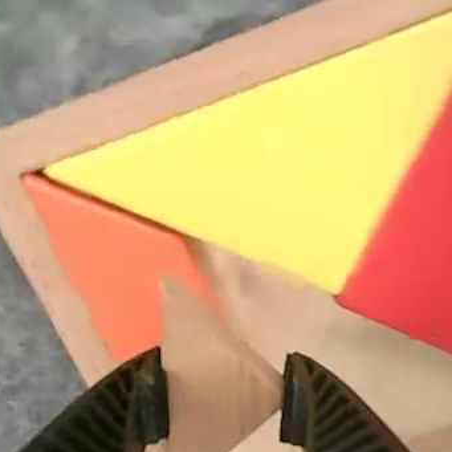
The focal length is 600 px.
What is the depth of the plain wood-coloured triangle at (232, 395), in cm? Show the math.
Actual size: about 2.1 cm
Opposite edges: (170, 398), (280, 394)
Size in pixels = sqrt((280 - 170)^2 + (398 - 394)^2) = 110 px
Depth = focal length * actual size / size in pixels = 600 * 2.1 / 110 = 11.5 cm
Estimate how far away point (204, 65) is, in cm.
11.9
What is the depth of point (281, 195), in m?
0.13
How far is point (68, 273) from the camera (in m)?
0.13
